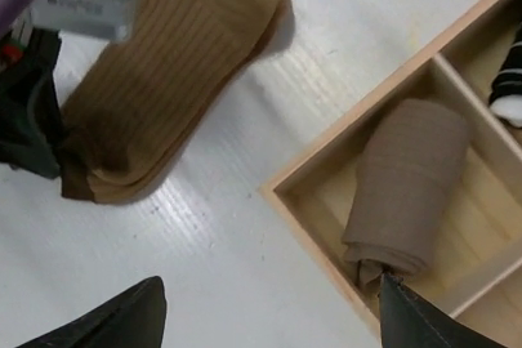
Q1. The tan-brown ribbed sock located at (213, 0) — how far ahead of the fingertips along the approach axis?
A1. About 22.8 centimeters along the axis.

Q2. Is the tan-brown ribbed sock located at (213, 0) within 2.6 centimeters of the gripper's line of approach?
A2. No

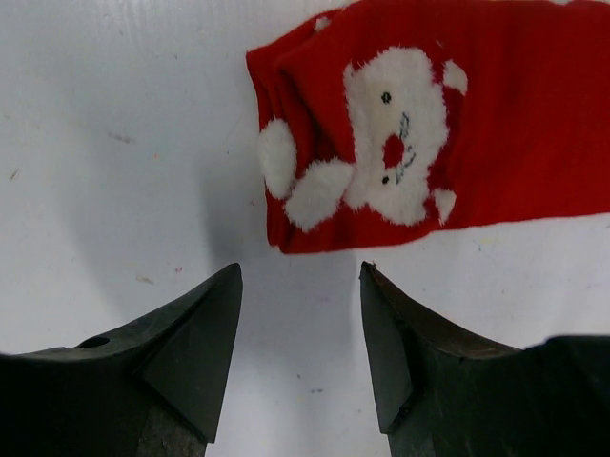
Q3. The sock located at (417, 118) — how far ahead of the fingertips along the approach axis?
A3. About 3.1 centimeters along the axis.

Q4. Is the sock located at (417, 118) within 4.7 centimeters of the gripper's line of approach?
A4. No

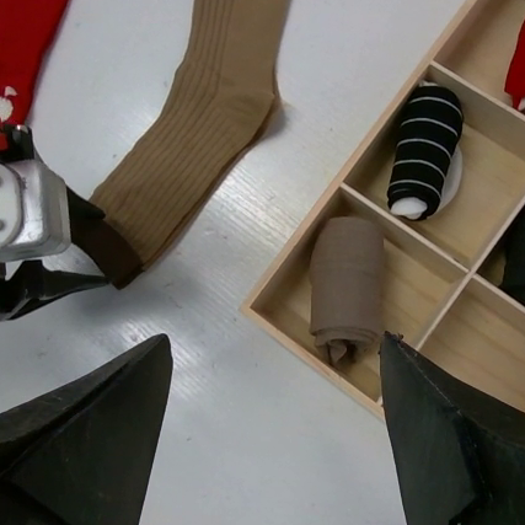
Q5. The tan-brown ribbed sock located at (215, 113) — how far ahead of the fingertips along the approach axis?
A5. About 28.4 centimeters along the axis.

